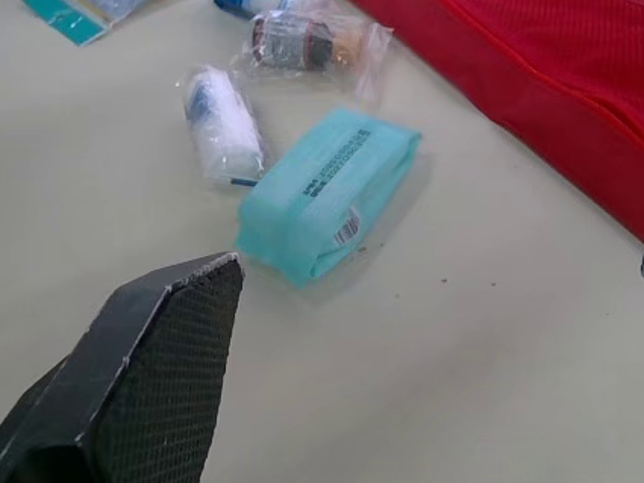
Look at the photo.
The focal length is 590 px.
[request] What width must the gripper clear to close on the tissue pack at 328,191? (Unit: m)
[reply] 0.050 metres
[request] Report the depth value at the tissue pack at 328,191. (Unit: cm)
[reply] 25.2 centimetres
